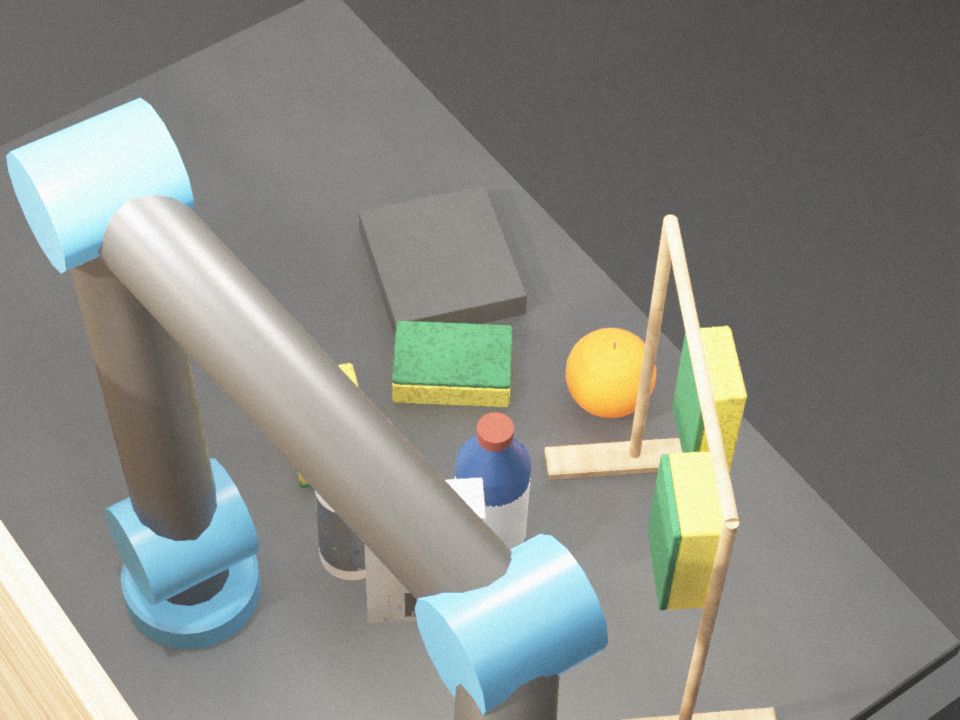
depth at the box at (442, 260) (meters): 2.0
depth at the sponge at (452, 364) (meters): 1.9
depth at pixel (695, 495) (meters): 1.5
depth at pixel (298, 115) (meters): 2.1
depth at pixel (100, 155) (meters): 1.4
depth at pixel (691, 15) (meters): 3.3
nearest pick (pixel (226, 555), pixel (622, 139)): pixel (226, 555)
